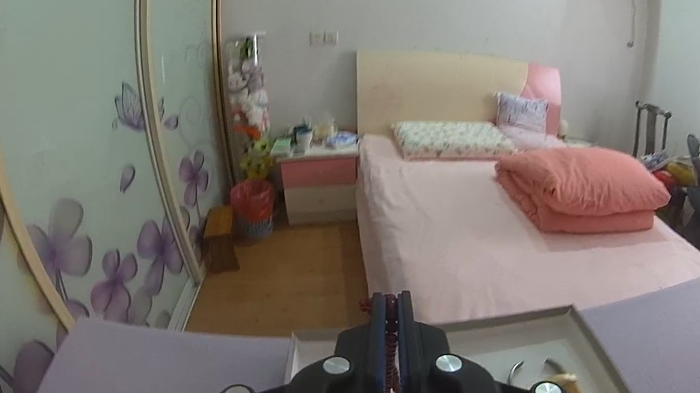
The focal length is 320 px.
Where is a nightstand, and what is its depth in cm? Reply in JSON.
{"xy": [318, 181], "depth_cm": 180.2}
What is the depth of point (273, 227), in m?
1.896
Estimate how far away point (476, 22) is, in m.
1.780
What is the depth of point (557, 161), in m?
1.168
